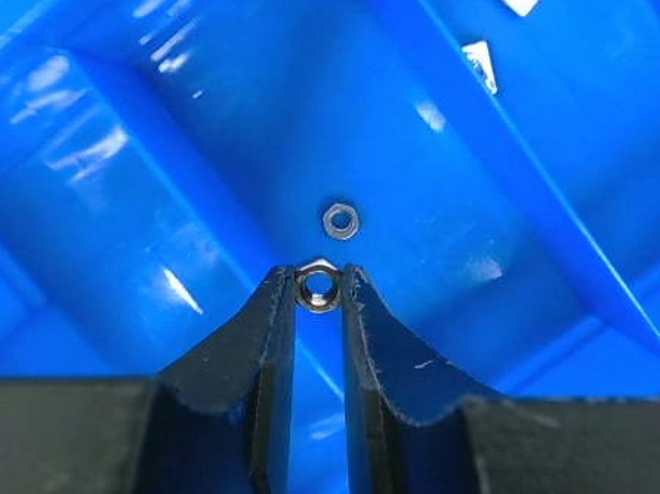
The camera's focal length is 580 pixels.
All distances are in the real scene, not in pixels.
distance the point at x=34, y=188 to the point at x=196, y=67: 8 centimeters
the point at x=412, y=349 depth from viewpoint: 9 centimeters
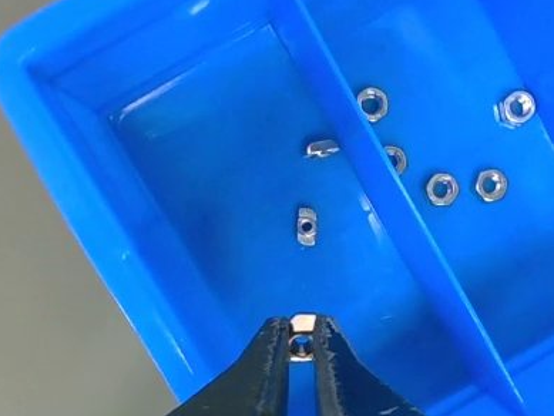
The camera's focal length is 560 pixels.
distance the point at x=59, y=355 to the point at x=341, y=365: 17 centimeters
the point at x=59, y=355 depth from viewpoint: 24 centimeters
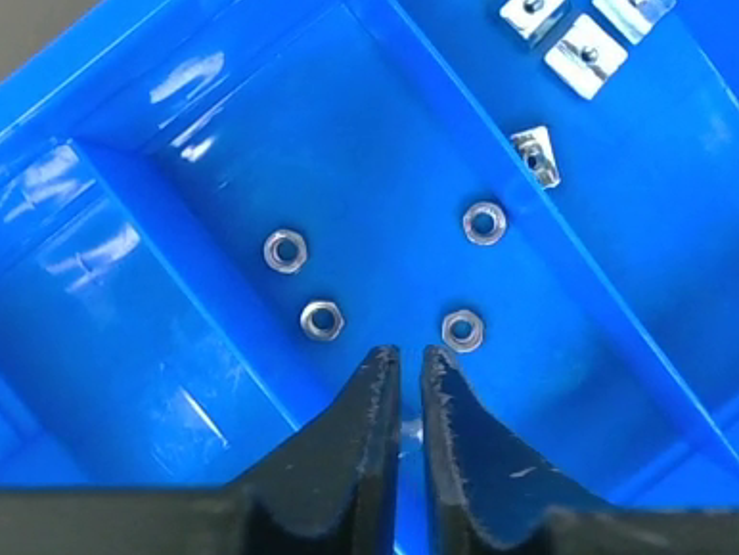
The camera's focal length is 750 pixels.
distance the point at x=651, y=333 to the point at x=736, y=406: 3 centimeters
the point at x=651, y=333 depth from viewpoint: 24 centimeters
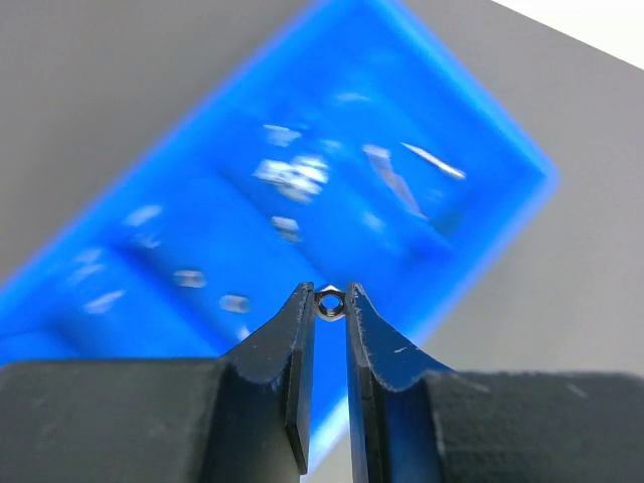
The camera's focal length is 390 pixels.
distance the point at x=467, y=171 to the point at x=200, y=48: 25 centimeters
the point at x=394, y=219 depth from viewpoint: 32 centimeters
